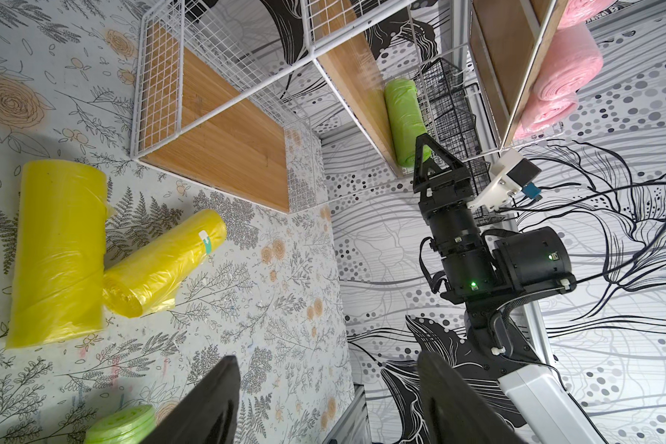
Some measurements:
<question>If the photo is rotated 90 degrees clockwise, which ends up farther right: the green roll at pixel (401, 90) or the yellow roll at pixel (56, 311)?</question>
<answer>The green roll.</answer>
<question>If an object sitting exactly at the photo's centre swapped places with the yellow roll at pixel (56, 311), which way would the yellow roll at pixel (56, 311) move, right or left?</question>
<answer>Right.</answer>
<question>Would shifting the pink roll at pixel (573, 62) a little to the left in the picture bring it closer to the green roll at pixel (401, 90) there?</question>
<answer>Yes.</answer>
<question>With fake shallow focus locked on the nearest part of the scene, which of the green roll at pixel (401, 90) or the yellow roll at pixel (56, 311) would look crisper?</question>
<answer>The yellow roll.</answer>
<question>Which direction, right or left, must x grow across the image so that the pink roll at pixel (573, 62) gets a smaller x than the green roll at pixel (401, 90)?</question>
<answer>Left.</answer>
